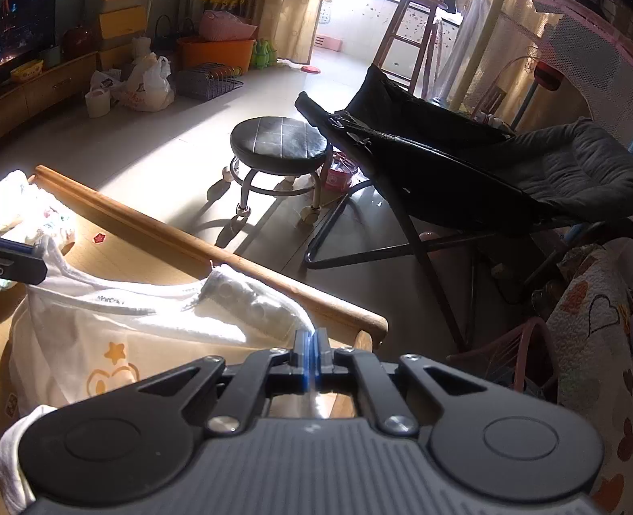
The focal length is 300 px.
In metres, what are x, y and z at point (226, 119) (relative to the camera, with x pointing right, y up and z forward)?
(-0.459, 0.709, 1.377)

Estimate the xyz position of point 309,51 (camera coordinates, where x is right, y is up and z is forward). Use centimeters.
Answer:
(-5.6, 181.5, 220.0)

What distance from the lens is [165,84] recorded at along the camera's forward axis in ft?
4.150

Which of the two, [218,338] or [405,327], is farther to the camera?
[405,327]

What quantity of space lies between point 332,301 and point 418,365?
0.543ft

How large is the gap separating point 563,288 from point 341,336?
88.9cm

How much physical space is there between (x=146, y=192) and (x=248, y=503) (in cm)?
110.2

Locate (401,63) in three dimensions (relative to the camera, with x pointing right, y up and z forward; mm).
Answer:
(1021, 2329, 2963)

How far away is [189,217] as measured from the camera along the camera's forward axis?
894mm

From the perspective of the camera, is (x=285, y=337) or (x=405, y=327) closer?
(x=285, y=337)

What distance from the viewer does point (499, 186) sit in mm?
450

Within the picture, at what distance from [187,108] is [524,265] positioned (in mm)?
1790

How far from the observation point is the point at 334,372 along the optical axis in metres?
0.095

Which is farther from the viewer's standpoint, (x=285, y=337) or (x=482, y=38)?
(x=482, y=38)

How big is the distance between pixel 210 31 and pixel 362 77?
159.7cm

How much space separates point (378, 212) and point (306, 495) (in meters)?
1.144

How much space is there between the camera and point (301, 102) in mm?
490

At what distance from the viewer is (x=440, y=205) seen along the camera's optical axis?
537 millimetres

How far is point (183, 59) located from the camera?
1498 mm

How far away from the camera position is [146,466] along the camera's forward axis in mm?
37

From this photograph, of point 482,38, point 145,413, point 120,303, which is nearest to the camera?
point 145,413

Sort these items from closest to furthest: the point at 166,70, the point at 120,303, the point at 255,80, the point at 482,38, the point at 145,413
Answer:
the point at 145,413 → the point at 120,303 → the point at 482,38 → the point at 166,70 → the point at 255,80

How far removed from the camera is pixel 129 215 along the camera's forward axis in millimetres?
256
